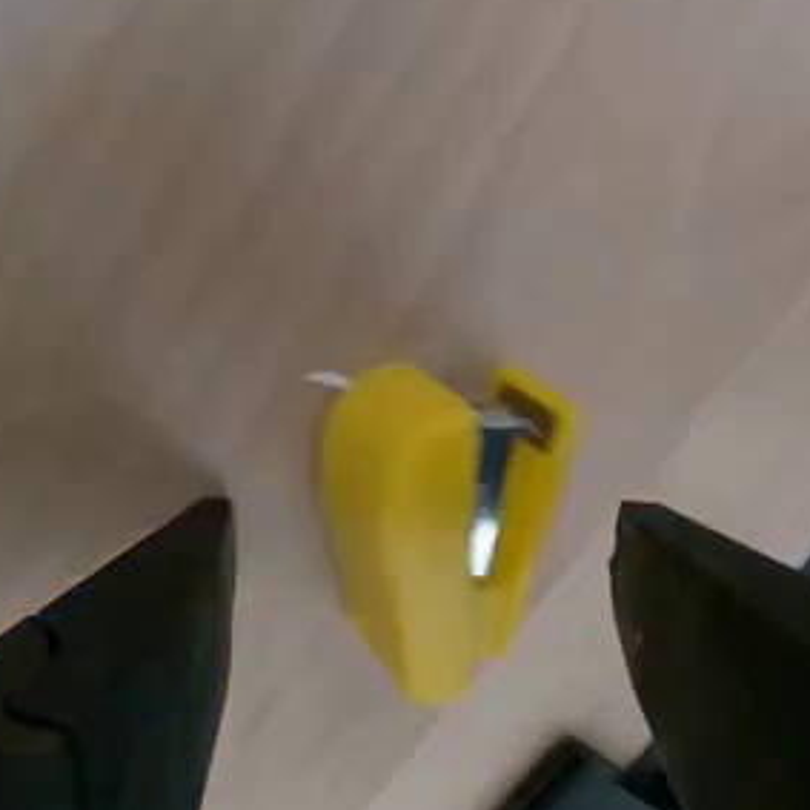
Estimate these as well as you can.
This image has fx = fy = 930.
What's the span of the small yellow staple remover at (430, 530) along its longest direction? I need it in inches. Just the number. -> 1.5
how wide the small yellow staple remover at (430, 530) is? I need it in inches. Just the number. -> 1.0
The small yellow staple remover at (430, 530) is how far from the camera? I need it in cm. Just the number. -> 10.1
